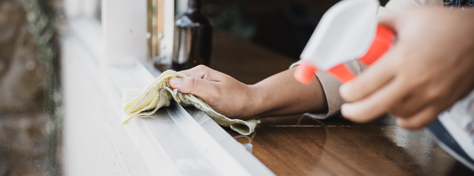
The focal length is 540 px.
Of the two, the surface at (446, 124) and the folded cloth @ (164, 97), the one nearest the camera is the surface at (446, 124).
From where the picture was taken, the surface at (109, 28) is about 122cm away.
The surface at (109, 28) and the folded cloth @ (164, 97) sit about 38cm from each other.
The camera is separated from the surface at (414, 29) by 57cm.
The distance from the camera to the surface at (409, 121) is 60cm.
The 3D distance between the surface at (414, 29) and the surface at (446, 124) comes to 20cm.
